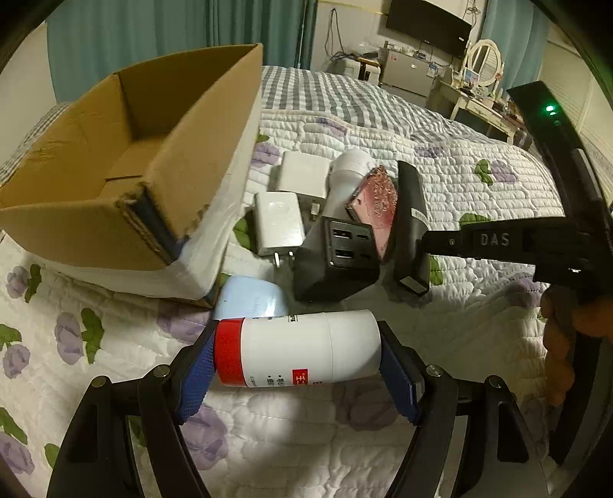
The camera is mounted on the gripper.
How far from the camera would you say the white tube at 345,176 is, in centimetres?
20.2 cm.
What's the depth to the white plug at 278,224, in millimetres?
192 mm.
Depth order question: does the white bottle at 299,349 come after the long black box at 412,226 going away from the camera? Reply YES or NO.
NO.
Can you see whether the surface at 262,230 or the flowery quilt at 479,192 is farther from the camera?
The flowery quilt at 479,192.
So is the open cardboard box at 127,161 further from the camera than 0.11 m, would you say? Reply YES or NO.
YES.
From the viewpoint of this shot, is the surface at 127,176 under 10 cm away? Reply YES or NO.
NO.
